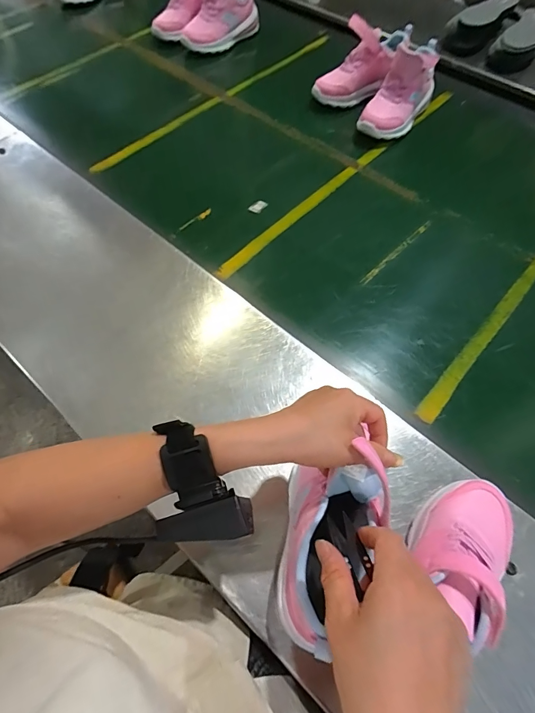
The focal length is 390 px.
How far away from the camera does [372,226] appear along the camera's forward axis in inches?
24.62

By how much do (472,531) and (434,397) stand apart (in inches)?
7.05

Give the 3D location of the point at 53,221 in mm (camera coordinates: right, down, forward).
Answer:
(-340, -214, 618)

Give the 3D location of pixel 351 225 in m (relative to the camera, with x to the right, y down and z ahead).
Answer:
(0.136, -0.211, 0.627)

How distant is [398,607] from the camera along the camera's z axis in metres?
0.216

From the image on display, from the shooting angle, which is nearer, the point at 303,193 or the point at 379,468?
the point at 379,468

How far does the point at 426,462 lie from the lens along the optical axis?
1.405 feet

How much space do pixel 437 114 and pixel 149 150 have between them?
1.856 ft

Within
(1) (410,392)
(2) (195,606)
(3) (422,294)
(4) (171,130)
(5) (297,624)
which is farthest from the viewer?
(4) (171,130)

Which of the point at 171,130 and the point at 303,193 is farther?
the point at 171,130

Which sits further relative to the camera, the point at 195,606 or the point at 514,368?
the point at 514,368

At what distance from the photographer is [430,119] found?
2.503 ft

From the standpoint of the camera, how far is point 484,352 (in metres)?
0.521

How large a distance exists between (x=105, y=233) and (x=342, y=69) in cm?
54.4

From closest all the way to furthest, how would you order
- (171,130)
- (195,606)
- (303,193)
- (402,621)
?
1. (402,621)
2. (195,606)
3. (303,193)
4. (171,130)

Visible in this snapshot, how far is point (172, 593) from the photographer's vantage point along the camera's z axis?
1.330 feet

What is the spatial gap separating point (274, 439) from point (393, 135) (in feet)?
2.154

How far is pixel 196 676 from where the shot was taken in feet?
0.849

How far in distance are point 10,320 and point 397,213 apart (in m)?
0.625

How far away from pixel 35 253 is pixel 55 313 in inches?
4.42

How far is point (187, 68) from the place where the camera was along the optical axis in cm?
87.9

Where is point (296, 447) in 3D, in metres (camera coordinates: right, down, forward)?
(0.022, 0.068, 0.289)

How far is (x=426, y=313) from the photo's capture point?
21.93 inches
